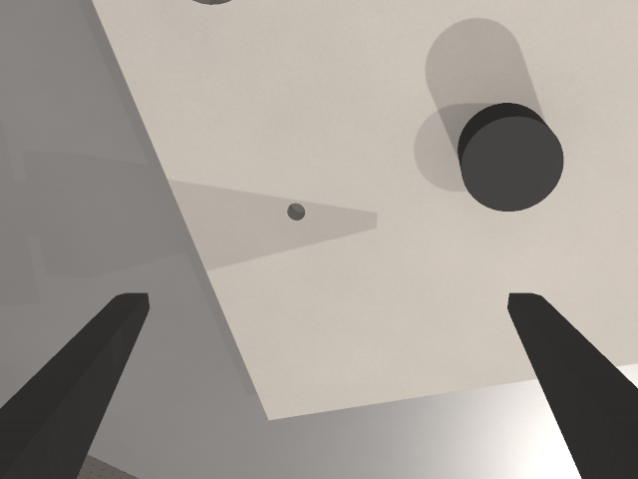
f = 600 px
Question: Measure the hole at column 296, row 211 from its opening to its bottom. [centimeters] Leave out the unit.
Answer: 0.6

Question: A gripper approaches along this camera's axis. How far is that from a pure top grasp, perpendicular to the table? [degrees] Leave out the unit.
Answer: 25

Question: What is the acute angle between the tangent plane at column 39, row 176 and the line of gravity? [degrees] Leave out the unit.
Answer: 90

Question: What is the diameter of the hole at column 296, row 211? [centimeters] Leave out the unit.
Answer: 0.5

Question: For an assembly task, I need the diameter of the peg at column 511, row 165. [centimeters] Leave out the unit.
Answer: 2.2

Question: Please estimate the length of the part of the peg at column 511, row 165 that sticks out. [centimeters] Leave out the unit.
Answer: 1.5

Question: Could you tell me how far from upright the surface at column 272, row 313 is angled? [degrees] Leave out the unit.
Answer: 90

